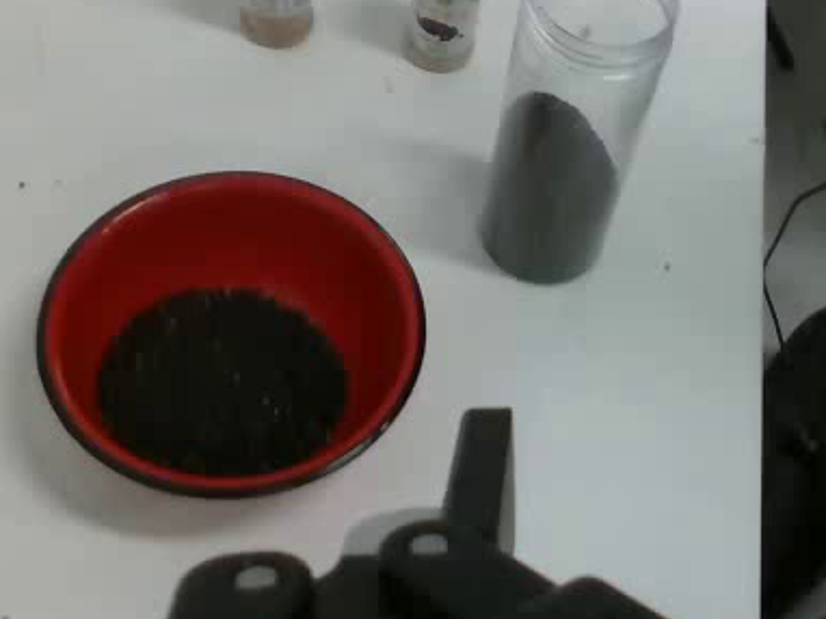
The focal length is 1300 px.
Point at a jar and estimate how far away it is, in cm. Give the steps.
Pixel: (597, 14)
Edges: (505, 95), (643, 123)
Size in the image = √((643 − 505)² + (123 − 95)²) = 141 px
True size ≈ 6.0 cm
Depth = focal length × true size ÷ size in the image = 1300 × 6.0 ÷ 141 = 55.3 cm
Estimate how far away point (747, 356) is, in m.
0.657
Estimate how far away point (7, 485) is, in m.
0.560
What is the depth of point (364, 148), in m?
0.679
